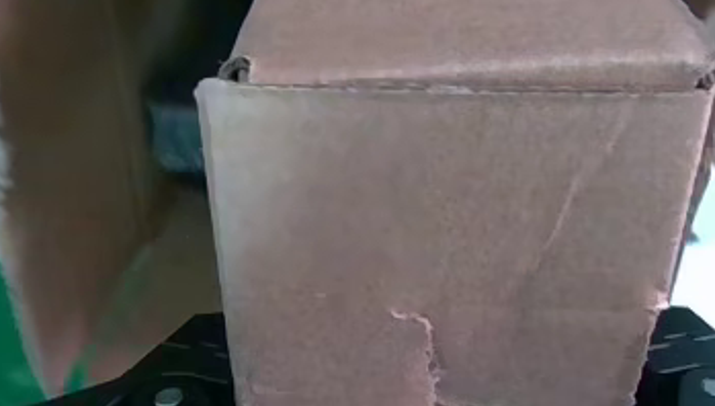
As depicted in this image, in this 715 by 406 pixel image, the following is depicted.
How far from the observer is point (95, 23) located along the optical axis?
0.433 meters

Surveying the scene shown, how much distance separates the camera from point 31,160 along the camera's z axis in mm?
379

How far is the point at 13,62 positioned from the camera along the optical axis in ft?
1.173

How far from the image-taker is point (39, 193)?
0.390m

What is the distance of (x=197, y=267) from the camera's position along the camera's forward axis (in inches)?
20.32

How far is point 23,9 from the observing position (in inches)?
14.39
